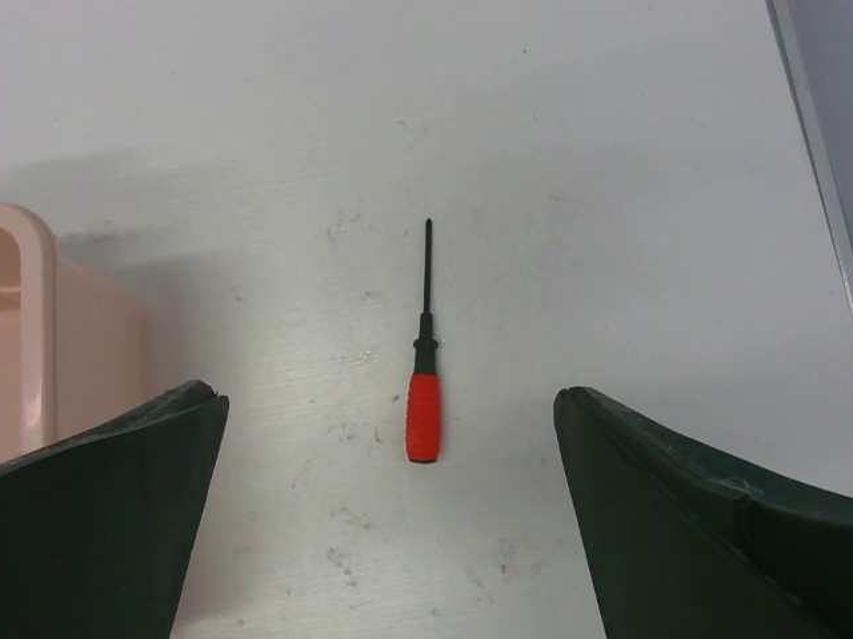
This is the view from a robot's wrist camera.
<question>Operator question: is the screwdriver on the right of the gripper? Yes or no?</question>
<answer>yes</answer>
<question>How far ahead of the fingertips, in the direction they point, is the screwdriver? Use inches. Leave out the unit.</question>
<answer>4.8</answer>
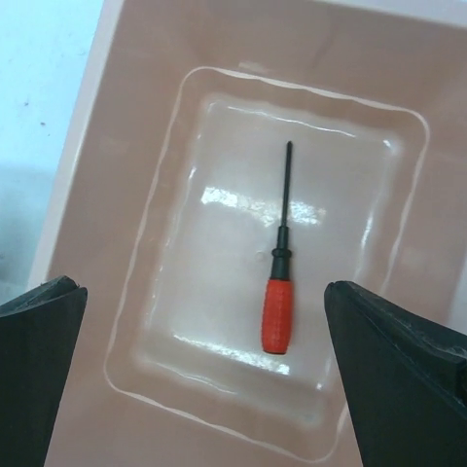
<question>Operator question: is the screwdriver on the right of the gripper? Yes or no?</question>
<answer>yes</answer>
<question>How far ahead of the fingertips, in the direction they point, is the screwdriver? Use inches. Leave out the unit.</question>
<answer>2.7</answer>
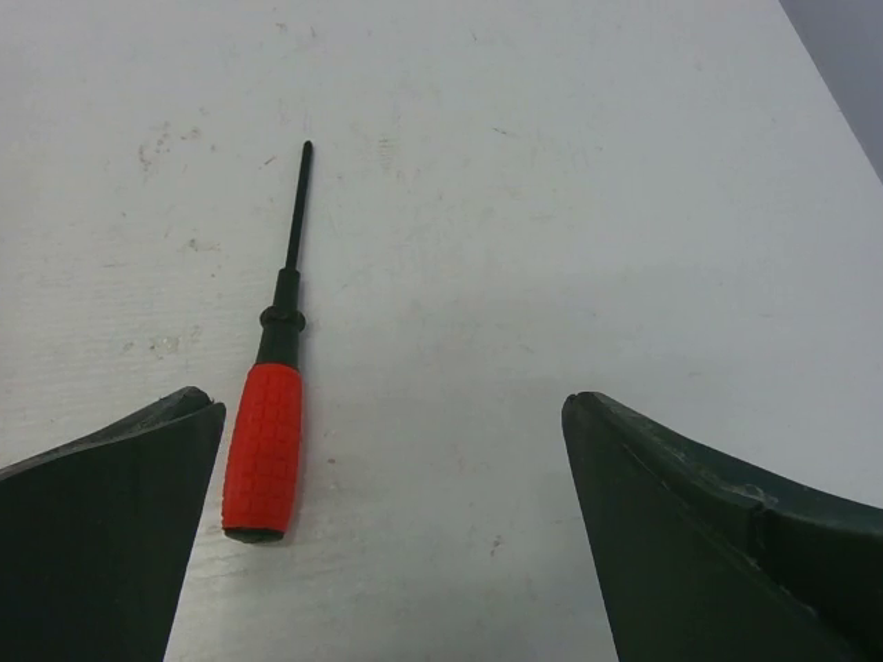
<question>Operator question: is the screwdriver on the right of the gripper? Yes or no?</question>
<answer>no</answer>
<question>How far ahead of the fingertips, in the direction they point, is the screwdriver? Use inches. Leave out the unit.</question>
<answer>0.6</answer>
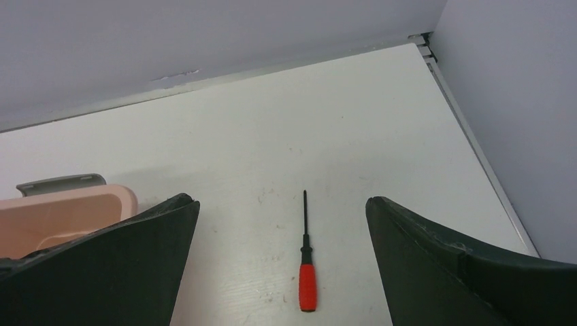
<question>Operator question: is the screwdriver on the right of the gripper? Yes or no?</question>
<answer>yes</answer>
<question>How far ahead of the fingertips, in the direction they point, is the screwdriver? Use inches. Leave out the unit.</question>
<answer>1.8</answer>
